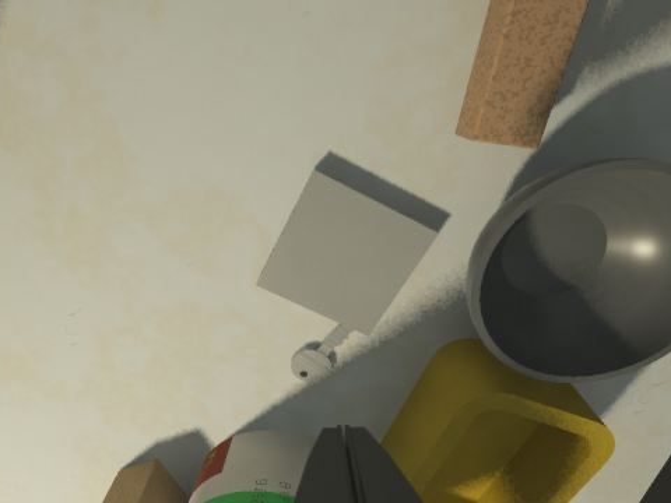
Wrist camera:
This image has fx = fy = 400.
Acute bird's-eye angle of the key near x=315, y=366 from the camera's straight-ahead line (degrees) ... 34
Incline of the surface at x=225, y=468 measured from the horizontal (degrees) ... 87
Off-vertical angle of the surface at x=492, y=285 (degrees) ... 50
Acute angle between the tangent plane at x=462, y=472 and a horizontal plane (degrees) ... 0
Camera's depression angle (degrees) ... 67
